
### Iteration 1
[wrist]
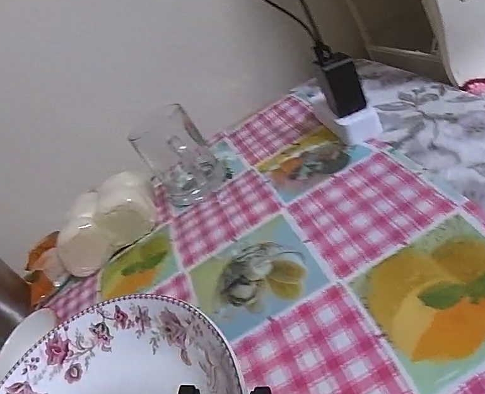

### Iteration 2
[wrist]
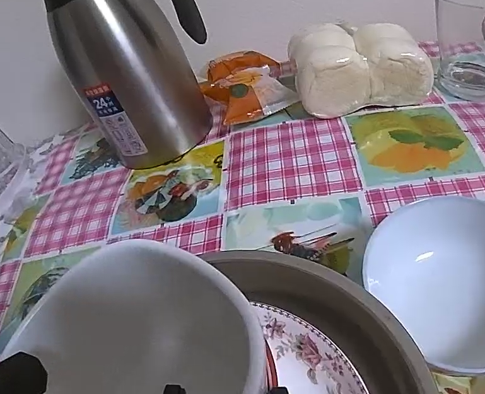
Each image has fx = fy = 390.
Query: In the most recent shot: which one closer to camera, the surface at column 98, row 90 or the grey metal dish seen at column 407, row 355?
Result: grey metal dish seen at column 407, row 355
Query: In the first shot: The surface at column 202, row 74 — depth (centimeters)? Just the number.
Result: 64.2
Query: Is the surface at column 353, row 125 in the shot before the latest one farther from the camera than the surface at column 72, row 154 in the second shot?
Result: No.
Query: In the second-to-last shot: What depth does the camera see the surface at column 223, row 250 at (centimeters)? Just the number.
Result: 39.3
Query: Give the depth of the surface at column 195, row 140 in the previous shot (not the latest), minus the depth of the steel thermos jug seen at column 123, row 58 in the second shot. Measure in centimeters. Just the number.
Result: 12.3
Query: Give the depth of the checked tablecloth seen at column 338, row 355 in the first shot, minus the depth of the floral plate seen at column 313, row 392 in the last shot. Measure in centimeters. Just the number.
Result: 6.9
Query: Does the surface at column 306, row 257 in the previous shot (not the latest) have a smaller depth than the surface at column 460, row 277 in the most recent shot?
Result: No.
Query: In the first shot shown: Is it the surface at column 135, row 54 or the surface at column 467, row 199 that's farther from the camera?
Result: surface at column 135, row 54
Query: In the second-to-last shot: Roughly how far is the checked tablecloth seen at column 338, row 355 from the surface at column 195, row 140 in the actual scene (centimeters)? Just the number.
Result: 32.5
